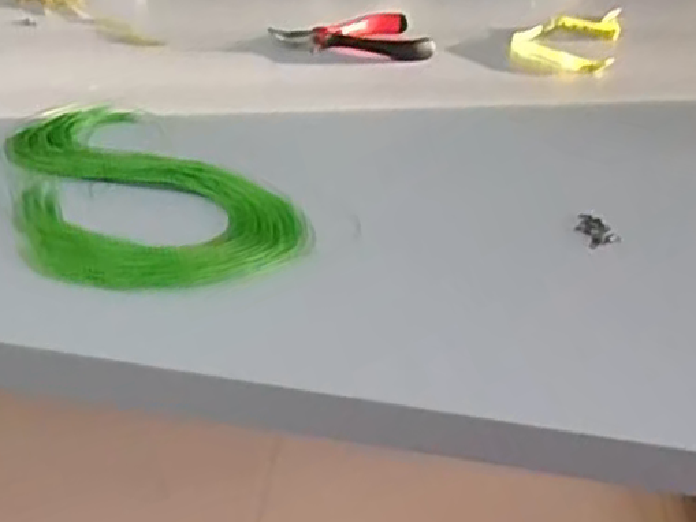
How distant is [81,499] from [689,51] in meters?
0.871

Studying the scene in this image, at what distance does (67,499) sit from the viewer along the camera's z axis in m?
1.132

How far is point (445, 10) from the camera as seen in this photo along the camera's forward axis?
0.860 m

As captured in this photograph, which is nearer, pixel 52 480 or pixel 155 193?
pixel 155 193

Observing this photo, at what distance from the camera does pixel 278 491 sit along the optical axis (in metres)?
1.190

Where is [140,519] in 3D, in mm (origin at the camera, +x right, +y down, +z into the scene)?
(-271, 337, 1159)

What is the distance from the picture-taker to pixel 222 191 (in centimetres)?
46.9

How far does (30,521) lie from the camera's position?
1111 millimetres

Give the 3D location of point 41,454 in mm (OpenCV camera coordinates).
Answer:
(-385, 243, 1117)

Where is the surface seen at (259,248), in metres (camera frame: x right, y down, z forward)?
(-0.043, -0.006, 0.432)

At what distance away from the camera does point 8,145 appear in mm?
494

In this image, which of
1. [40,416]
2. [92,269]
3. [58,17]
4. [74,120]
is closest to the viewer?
[92,269]

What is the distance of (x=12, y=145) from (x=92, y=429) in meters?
0.724

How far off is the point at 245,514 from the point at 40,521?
0.260 meters

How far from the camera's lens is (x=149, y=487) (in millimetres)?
1165

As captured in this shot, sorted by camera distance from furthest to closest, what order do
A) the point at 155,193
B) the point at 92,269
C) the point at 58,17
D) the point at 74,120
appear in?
1. the point at 58,17
2. the point at 74,120
3. the point at 155,193
4. the point at 92,269

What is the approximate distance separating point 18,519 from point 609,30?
2.878ft

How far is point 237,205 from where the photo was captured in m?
0.463

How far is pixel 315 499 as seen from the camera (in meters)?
1.190

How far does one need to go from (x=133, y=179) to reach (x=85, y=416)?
74.9 cm

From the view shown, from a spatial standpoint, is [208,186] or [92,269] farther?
[208,186]

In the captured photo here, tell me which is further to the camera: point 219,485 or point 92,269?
point 219,485

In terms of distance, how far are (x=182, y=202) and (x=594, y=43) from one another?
18.17 inches
